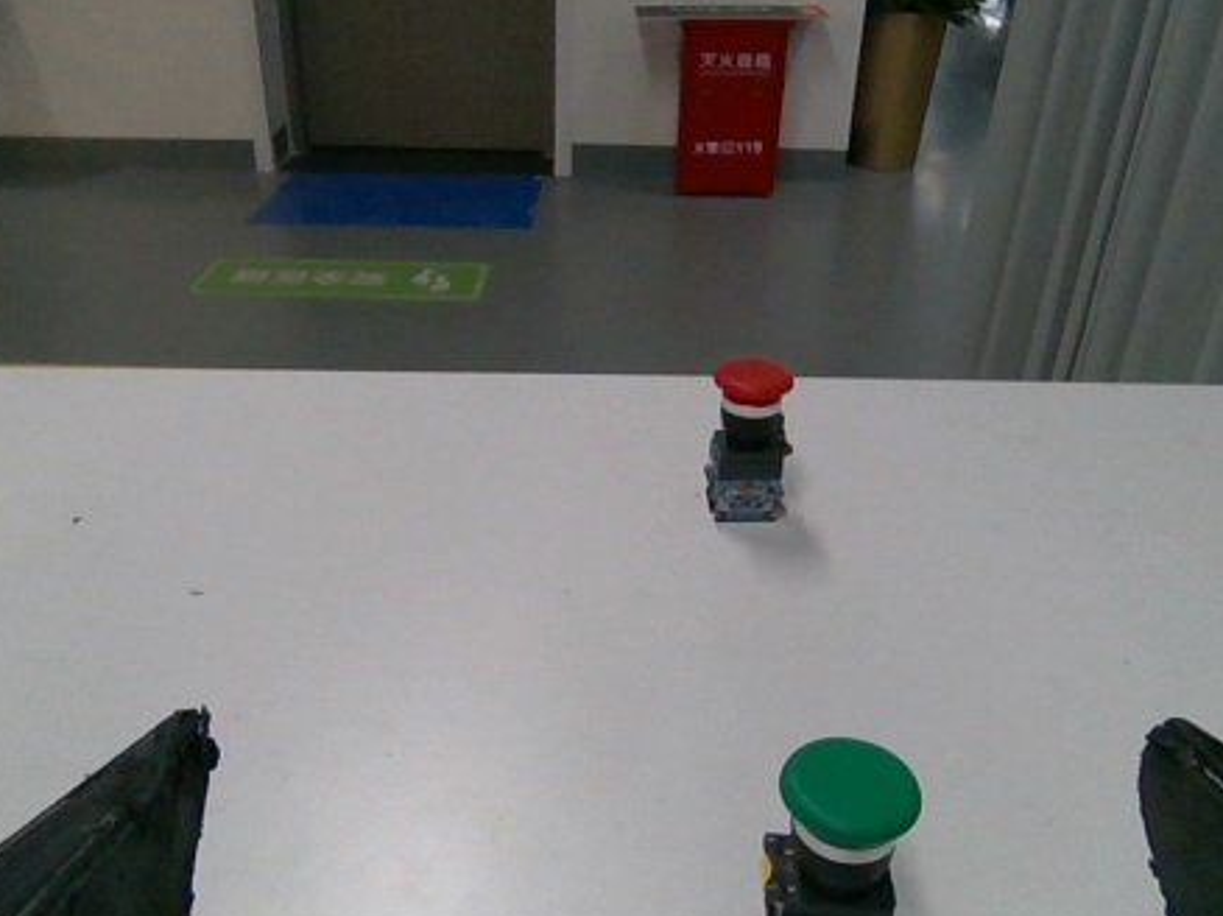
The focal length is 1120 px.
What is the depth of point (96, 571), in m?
0.521
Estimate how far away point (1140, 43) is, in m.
1.409
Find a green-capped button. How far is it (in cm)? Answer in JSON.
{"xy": [850, 791], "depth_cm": 29.3}
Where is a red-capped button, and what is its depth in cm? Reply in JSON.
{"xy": [749, 381], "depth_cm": 52.6}
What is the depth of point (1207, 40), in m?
1.260
